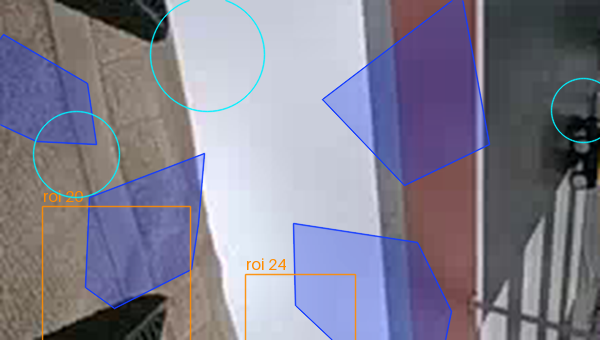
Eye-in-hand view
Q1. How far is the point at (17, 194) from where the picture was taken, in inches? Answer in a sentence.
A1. In camera coordinates, the point at (17, 194) has a depth of 9.3 inches.

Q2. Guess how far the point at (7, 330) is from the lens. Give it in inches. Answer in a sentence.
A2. The camera is separated from the point at (7, 330) by 9.5 inches.

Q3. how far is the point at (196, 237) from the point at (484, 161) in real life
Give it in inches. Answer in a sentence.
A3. As the crow flies, the point at (484, 161) to the point at (196, 237) is 122.6 inches.

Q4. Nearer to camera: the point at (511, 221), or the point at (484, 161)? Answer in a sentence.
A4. Of the point at (511, 221) and the point at (484, 161), the shallower in depth is the point at (484, 161).

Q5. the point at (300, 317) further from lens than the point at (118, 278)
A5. Yep.

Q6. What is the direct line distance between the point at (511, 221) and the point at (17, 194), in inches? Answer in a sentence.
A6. Measured point to point, the point at (511, 221) and the point at (17, 194) are 158.9 inches apart.

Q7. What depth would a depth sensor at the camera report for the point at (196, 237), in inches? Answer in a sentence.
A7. The scene depth at the point at (196, 237) is 12.3 inches.

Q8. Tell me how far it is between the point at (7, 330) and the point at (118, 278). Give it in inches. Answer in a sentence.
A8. A string stretched from the point at (7, 330) to the point at (118, 278) would measure 1.9 inches.

